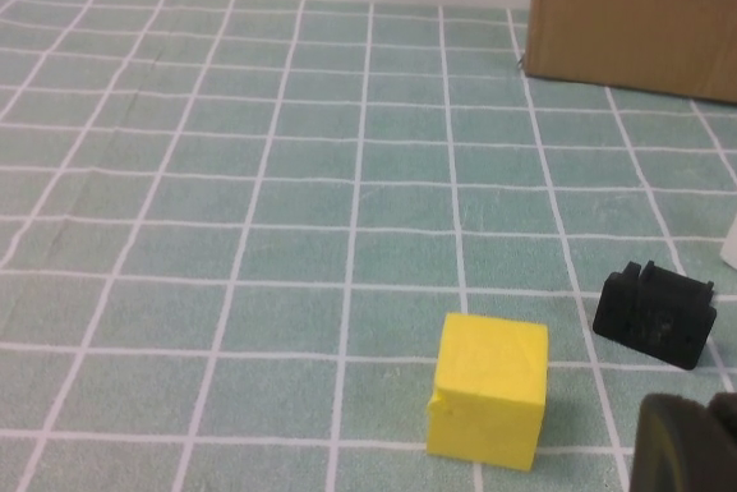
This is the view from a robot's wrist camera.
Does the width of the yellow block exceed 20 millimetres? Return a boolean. True
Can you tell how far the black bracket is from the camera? Somewhere near 291 millimetres.
